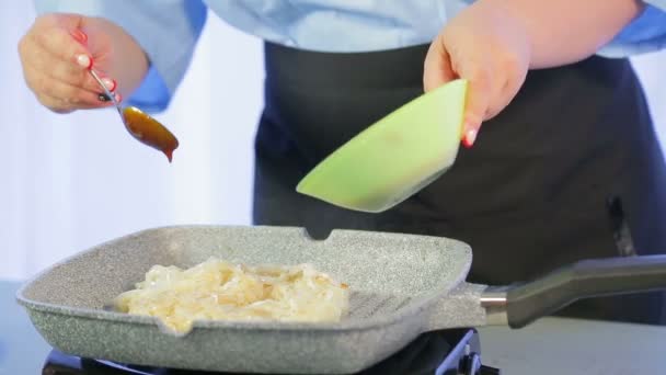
Question: nearer the camera? pixel (305,104) or the metal spoon
Answer: The metal spoon

Question: I'd like the distance from the camera to pixel (129,78).
Answer: 98.4 centimeters

Question: How far does the camera sit from pixel (349,54)?
Answer: 96.7 centimeters

Question: Quick sanity check: pixel (509,224) more than 50 centimeters out from the camera? (yes/no)
Answer: Yes

